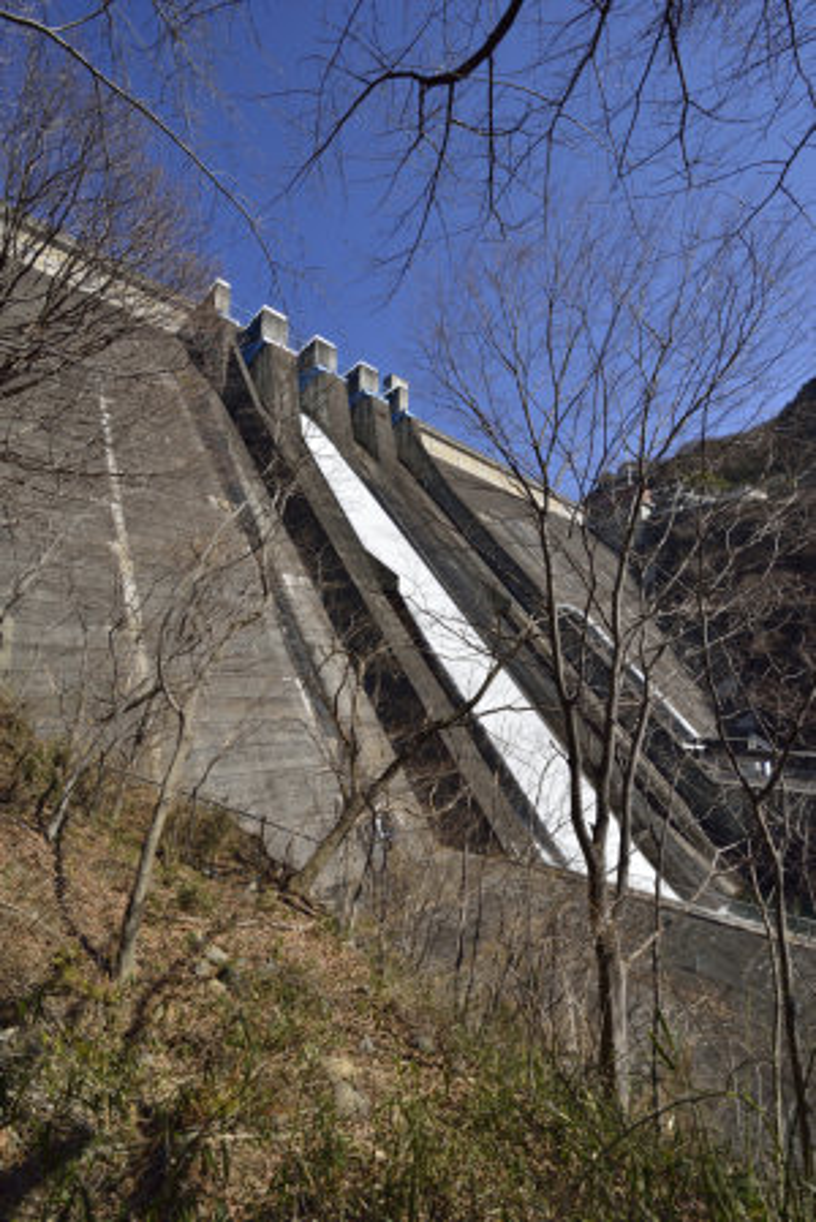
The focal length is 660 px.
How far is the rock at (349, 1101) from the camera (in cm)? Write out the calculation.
Edge pixels: (348, 1081), (348, 1118)
Real size: about 15.2 cm
Size in pixels = 1118 - 1081 = 37 px
Depth = focal length * real size / size in pixels = 660 * 15.2 / 37 = 271.1 cm
